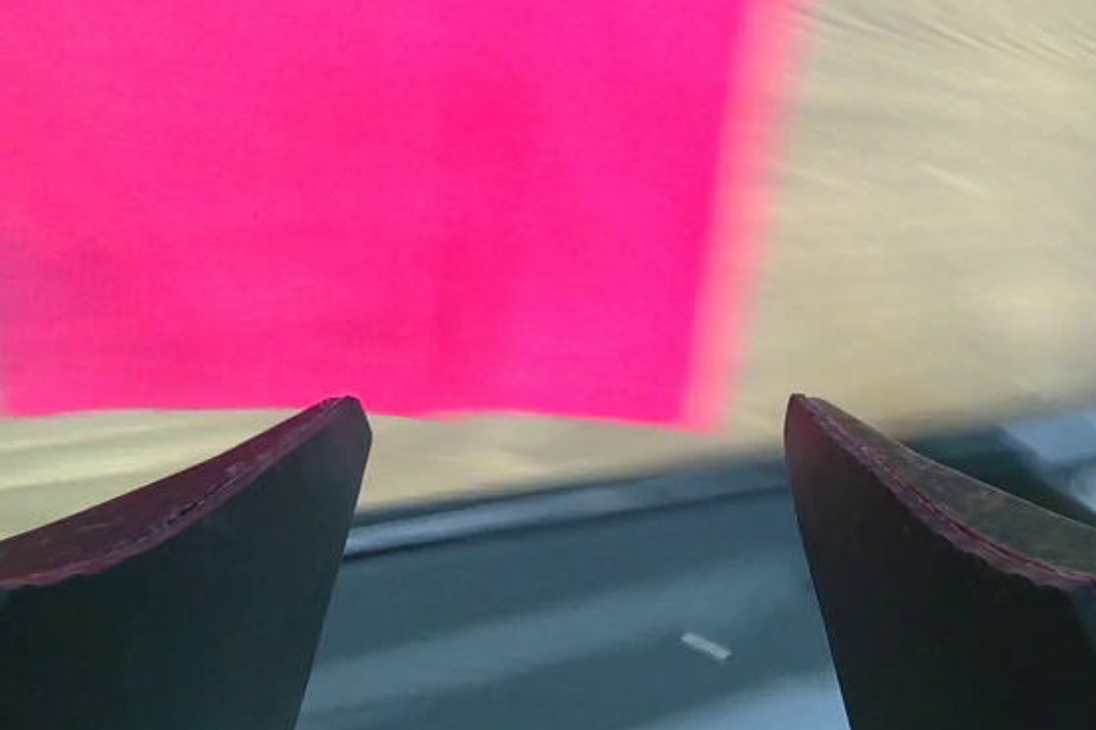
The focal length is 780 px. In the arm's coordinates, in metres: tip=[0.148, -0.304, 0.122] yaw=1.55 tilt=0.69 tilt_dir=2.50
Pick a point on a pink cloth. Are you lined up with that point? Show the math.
Pink cloth: pixel (359, 121)
Going straight down, the gripper lands at: (435, 277)
Gap right in the image ≈ -0.018 m
Gap up in the image ≈ 0.049 m
Image right, in the arm's axes = (cos(yaw), sin(yaw)) = (cos(1.55), sin(1.55)) = (0.021, 1.000)
Image up, in the arm's axes = (-sin(yaw), cos(yaw)) = (-1.000, 0.021)
Move = gap right × image right + gap up × image up = -0.018 × (0.021, 1.000) + 0.049 × (-1.000, 0.021) = (-0.049, -0.017) m
Goal = tip + move = (0.148, -0.304) + (-0.049, -0.017) = (0.099, -0.321) m
Distance to move = √((-0.049)² + (-0.017)²) = 0.052 m
Lined up (within 0.02 m)? 0.052 ≥ 0.02, so no
